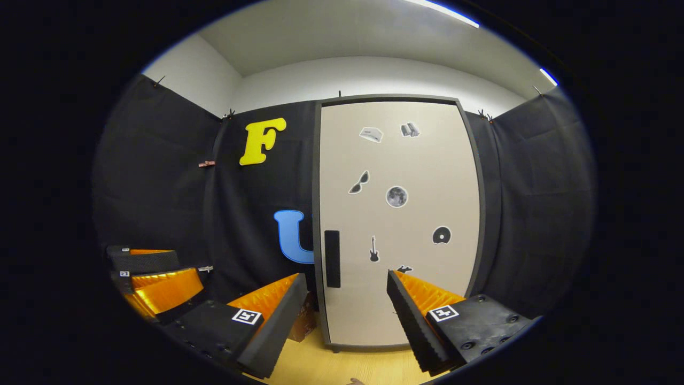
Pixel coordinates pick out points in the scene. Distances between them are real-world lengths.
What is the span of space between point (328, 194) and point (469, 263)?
0.325 metres

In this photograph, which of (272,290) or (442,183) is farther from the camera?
(442,183)

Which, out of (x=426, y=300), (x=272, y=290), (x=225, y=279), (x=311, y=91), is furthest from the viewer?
(x=311, y=91)

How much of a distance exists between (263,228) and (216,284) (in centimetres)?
60.1

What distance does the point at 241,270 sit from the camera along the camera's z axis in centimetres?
75.2

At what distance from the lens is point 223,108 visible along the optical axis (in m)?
0.835

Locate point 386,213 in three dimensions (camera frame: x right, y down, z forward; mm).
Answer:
(75, 32, 289)

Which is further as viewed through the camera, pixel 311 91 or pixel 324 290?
pixel 311 91

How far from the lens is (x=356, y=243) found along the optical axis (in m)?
0.294

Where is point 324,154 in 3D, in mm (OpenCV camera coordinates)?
(-36, -91, 315)

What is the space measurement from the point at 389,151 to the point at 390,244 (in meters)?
0.190

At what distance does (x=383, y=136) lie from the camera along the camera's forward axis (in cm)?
30.2

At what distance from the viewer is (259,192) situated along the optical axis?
30.94 inches

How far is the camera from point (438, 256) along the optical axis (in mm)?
268

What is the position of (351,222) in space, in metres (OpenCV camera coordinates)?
(0.014, 0.052, 0.298)

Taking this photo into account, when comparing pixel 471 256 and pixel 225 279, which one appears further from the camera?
pixel 225 279

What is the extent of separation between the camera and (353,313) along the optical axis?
0.287 meters

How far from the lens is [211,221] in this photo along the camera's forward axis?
0.775 metres

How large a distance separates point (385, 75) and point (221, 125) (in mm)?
1199

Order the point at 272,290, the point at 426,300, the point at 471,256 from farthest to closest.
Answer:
the point at 471,256 → the point at 272,290 → the point at 426,300

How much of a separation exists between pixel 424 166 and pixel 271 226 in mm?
728

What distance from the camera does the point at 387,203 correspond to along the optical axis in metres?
0.290

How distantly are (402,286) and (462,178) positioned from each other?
0.888 ft
